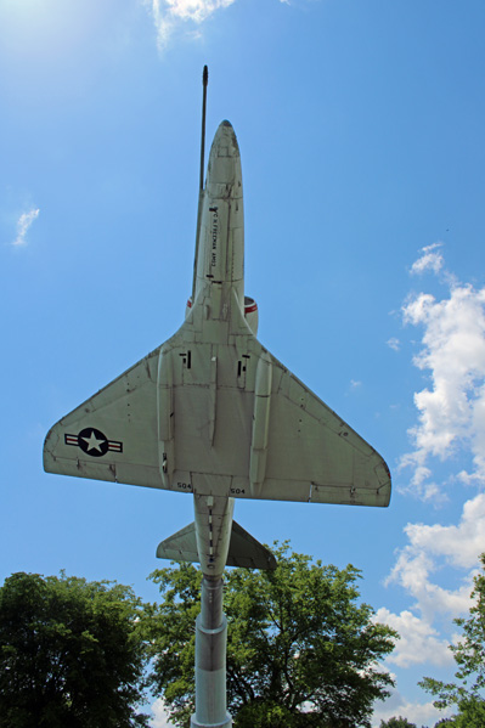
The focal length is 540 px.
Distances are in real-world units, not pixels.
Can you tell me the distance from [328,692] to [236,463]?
17715 mm

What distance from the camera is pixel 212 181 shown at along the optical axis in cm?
1342

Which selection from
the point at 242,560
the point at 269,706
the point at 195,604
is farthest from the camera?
the point at 195,604

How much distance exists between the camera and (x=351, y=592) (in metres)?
27.9

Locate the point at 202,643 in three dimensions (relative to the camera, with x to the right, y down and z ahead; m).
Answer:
(-1.25, 8.69, 16.74)

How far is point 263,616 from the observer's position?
2758cm

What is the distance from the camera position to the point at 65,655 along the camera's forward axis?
26.4 meters

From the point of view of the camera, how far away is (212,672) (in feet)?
54.5

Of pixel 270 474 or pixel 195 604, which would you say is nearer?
pixel 270 474

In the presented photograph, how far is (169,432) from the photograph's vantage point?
14468 mm

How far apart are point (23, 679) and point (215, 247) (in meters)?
23.5

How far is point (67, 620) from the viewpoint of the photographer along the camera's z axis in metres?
27.1

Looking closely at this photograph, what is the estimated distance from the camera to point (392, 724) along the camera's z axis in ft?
176

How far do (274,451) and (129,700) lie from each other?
818 inches

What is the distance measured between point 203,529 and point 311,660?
14.9 metres

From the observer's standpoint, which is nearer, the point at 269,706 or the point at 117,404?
the point at 117,404

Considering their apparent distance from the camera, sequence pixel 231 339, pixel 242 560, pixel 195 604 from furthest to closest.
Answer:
pixel 195 604, pixel 242 560, pixel 231 339

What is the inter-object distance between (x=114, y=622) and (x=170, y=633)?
3468 millimetres

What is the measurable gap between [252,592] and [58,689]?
1041cm

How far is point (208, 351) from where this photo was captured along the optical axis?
1430 centimetres

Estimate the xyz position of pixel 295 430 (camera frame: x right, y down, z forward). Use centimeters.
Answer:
(147, 184, 1478)

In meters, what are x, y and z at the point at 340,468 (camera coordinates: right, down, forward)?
(2.67, 2.84, 14.61)

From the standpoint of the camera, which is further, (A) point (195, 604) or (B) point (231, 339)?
(A) point (195, 604)
